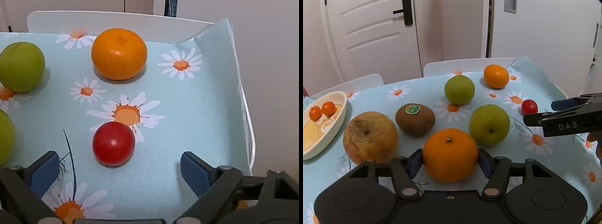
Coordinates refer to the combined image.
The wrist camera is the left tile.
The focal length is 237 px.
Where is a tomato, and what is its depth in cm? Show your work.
Position in the image: (114, 144)
Edge pixels: (108, 167), (118, 122)
Size in pixels = √((118 - 108)² + (167 - 122)²) = 46 px
Real size ≈ 3.4 cm
Depth = focal length × real size / size in pixels = 237 × 3.4 / 46 = 17.5 cm
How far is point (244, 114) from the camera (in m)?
0.156
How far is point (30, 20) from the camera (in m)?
0.318
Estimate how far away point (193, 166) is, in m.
0.120
